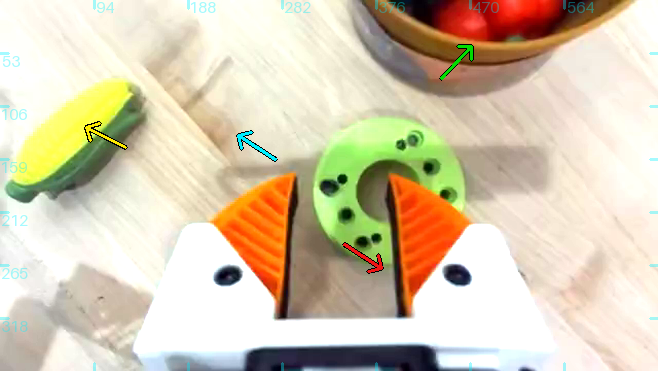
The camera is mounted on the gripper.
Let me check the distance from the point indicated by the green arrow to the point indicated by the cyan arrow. About 154 mm apart.
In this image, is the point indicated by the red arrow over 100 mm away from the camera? Yep.
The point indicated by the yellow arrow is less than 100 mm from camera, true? Nope.
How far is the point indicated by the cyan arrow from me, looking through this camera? That's 242 mm.
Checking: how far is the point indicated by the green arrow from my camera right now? Somewhere near 139 mm.
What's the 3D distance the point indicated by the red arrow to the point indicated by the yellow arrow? Estimated: 196 mm.
